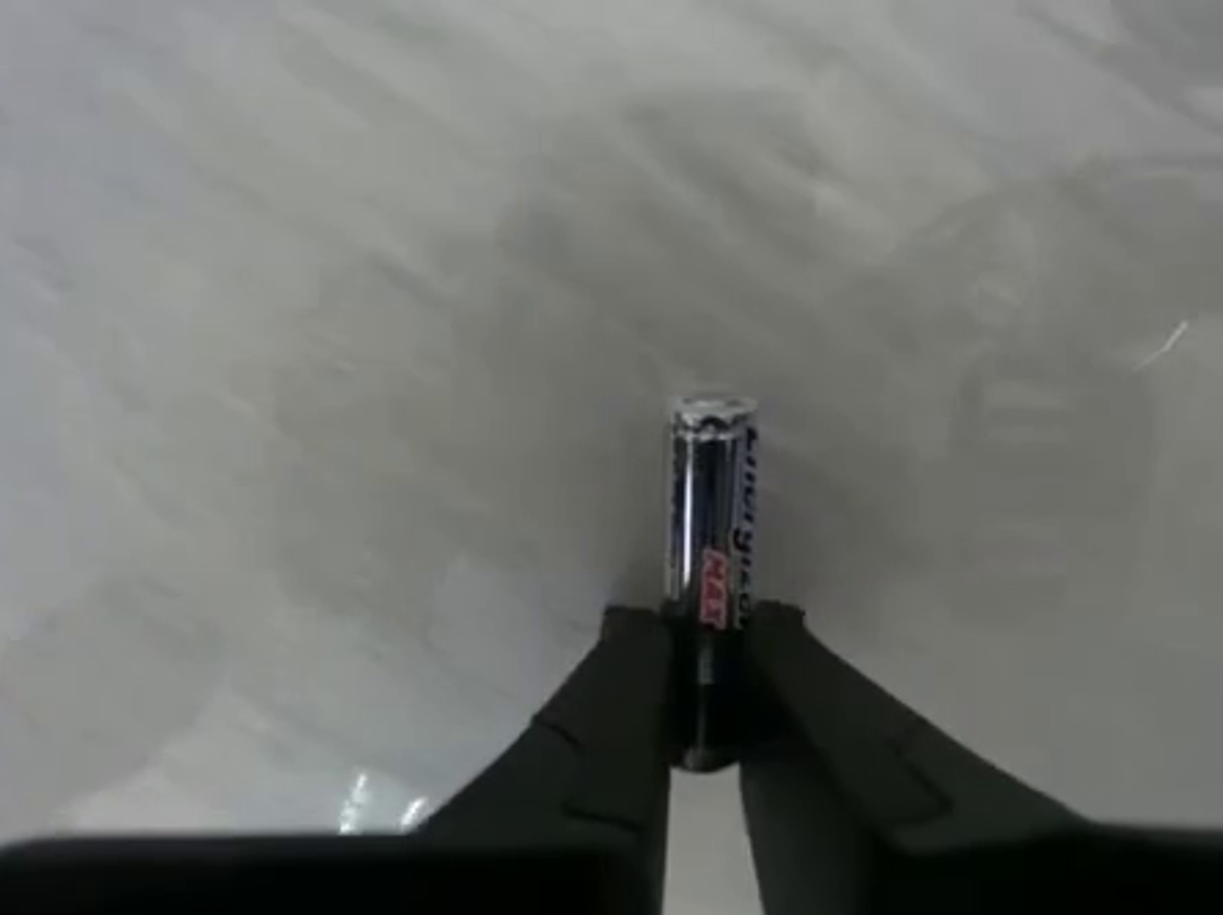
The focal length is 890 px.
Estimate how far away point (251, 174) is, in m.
0.104
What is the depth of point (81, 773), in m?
0.132
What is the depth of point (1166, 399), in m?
0.102
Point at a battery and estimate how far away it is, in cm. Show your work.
Pixel: (715, 435)
Endpoints: (703, 770), (714, 397)
Apparent span = √((714 − 703)² + (770 − 397)²) = 373 px
True span ≈ 4.1 cm
Depth = focal length × true span / apparent span = 890 × 4.1 / 373 = 9.8 cm
